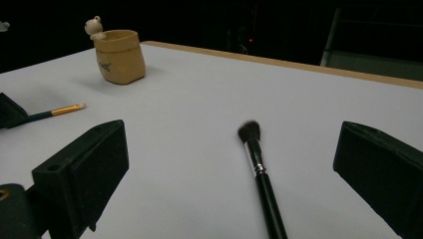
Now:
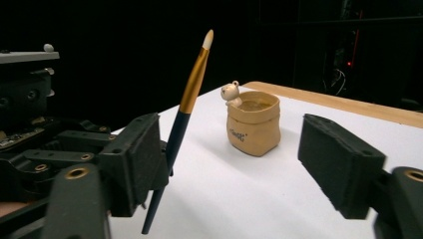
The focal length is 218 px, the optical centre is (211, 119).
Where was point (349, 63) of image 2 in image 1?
[251, 39]
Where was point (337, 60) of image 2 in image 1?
[241, 36]
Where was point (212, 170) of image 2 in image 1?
[80, 96]
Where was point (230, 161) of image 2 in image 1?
[99, 89]
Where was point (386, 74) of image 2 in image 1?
[275, 48]
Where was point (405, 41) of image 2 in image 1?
[285, 20]
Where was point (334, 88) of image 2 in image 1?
hidden
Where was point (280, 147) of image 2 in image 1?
[146, 78]
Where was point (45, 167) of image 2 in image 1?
out of view
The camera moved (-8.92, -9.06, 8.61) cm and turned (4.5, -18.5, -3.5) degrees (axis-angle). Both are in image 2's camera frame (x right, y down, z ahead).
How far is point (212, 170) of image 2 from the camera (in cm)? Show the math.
Match in image 1: (80, 96)
Lens distortion: small
With the camera's turn undone = (80, 96) rotated by (-4.5, 18.5, 3.5) degrees = (164, 110)
Shift in y = 110 - 170 = -60 px
Pixels from centre = 110 - 119 = -9 px
Depth = (focal length · move down - pixels from centre · move ahead) / shift = (218 · (-9.06) - (-9) · 8.61) / (-60) = (-1975.08 - (-77.49)) / (-60) = -1897.59 / (-60) = 31.6 cm
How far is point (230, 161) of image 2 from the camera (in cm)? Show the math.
Match in image 1: (99, 89)
Lens distortion: small
With the camera's turn undone = (99, 89) rotated by (-4.5, 18.5, 3.5) degrees = (179, 104)
Shift in y = 104 - 161 = -57 px
Pixels from centre = 104 - 119 = -15 px
Depth = (focal length · move down - pixels from centre · move ahead) / shift = (218 · (-9.06) - (-15) · 8.61) / (-57) = (-1975.08 - (-129.15)) / (-57) = -1845.93 / (-57) = 32.4 cm
